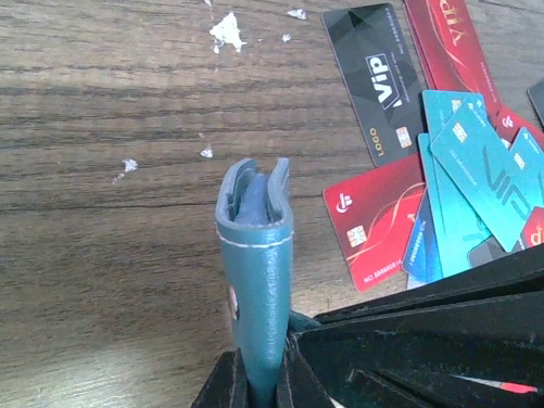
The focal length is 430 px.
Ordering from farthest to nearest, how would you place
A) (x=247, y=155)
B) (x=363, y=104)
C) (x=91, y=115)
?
(x=363, y=104), (x=247, y=155), (x=91, y=115)

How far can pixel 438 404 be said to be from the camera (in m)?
0.111

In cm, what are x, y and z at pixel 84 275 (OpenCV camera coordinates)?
(-6.8, 2.6, 15.1)

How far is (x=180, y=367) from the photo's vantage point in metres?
0.162

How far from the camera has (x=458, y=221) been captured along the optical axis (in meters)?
0.247

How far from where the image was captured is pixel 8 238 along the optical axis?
0.141 m

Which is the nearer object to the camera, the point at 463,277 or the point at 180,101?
the point at 463,277

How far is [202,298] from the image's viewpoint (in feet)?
0.560

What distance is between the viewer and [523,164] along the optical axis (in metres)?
0.284

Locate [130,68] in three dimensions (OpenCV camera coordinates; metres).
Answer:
(-0.057, -0.054, 0.171)

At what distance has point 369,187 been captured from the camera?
0.724ft

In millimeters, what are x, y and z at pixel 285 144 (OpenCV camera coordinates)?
(6, -27, 200)

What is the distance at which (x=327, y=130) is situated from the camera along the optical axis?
21.4 centimetres

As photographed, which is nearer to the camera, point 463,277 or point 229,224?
point 229,224

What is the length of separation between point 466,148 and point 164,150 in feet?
0.591

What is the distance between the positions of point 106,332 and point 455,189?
7.91 inches

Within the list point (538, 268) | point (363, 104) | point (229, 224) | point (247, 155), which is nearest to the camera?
point (229, 224)

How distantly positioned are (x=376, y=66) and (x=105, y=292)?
17.9cm

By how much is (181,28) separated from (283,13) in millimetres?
55

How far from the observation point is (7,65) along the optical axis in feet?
0.489

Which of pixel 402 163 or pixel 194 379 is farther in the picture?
pixel 402 163

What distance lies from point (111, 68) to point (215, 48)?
48mm
